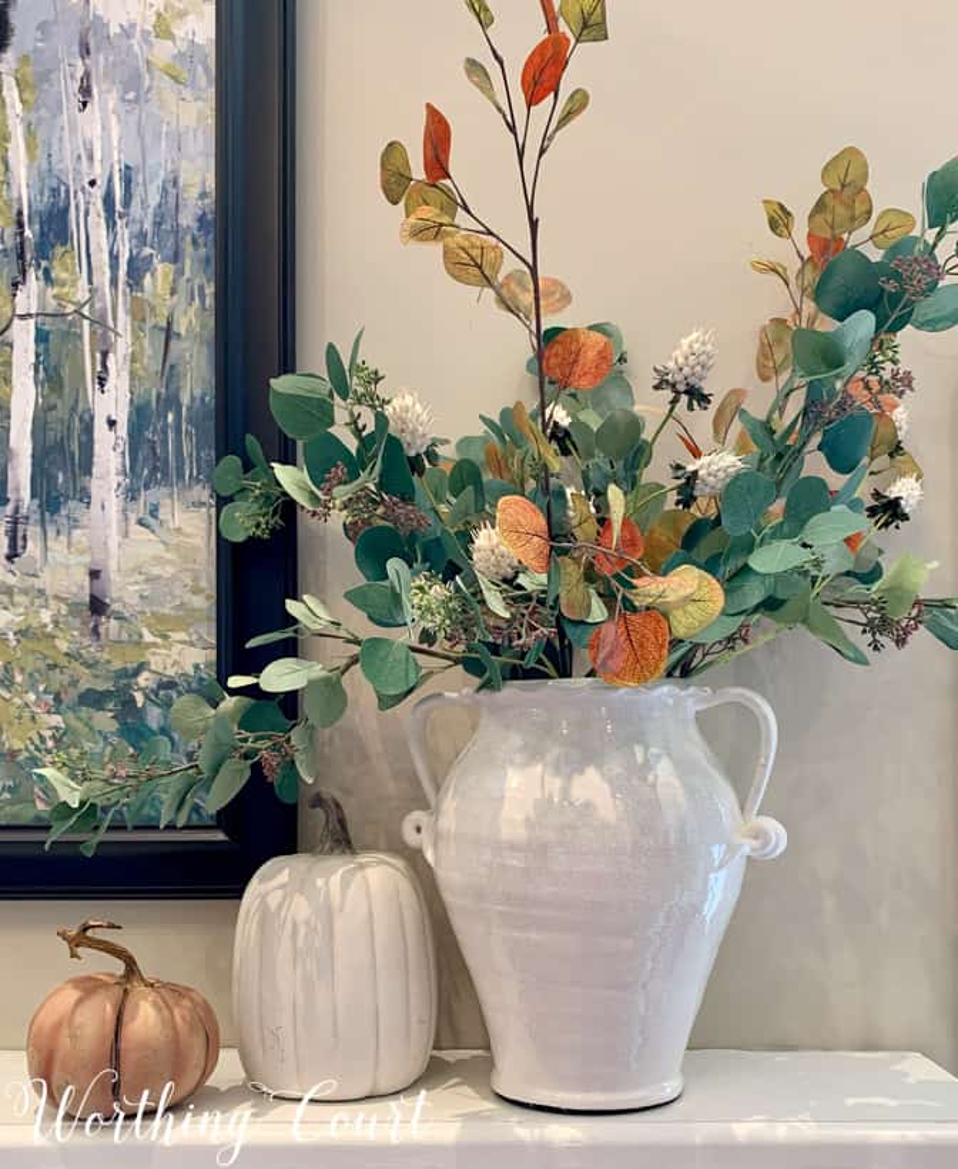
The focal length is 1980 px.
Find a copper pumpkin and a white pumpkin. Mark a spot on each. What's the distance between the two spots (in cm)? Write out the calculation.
Copper pumpkin: pixel (120, 1037), depth ≈ 158.1 cm
White pumpkin: pixel (335, 974), depth ≈ 164.0 cm
Difference in the image plane ≈ 17.2 cm
Depth difference = 164.0 − 158.1 = 5.9 cm
Total distance = √(difference in the image plane² + depth difference²) = √(17.2² + 5.9²) = 18.2 cm
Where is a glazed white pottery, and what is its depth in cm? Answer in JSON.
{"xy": [592, 877], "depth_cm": 156.9}
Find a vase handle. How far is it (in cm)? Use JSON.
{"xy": [754, 824], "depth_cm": 162.2}
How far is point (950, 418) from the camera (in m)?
1.878
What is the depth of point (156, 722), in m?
1.856
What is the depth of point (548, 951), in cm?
158.4
